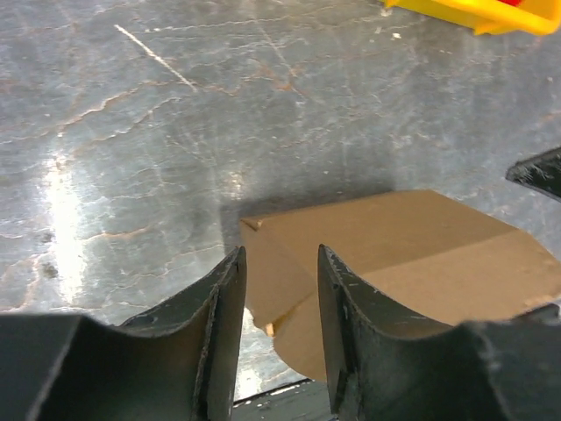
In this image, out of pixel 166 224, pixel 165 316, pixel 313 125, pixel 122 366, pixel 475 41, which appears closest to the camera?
pixel 122 366

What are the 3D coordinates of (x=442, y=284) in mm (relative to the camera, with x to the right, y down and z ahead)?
(92, 43, 202)

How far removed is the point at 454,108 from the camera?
1.280ft

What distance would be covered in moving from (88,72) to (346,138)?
0.730ft

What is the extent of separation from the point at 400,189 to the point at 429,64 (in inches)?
5.37

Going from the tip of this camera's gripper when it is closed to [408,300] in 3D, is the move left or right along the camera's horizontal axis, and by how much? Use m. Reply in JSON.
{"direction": "right", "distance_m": 0.070}

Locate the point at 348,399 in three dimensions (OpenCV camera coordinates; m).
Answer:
(0.014, 0.044, 0.079)

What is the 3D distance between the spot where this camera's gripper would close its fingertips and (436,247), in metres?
0.132

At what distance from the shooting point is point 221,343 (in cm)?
9.0

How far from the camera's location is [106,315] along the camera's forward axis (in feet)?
0.893

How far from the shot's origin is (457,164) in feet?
1.333

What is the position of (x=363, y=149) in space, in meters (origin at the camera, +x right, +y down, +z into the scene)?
(0.078, -0.063, 0.348)

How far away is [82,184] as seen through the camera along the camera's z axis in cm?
25.1

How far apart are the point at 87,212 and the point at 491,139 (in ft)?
1.469

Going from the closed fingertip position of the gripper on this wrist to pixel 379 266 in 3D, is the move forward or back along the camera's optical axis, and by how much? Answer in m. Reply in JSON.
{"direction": "forward", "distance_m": 0.057}

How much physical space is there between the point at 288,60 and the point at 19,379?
0.308 meters

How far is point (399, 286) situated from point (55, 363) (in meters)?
0.188

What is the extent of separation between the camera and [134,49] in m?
0.250

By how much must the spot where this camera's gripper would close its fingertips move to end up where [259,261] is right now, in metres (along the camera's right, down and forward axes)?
(-0.017, 0.018, 0.108)

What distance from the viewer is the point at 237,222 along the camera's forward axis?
30.5 cm

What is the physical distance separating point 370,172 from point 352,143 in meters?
0.037

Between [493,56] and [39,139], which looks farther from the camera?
[493,56]

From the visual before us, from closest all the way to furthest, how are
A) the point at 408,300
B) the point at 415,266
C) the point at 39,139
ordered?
the point at 408,300 < the point at 415,266 < the point at 39,139

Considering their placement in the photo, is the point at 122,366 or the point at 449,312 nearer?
the point at 122,366

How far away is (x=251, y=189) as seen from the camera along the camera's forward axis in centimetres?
30.5

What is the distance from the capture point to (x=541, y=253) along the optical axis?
24.2cm

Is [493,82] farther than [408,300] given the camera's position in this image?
Yes
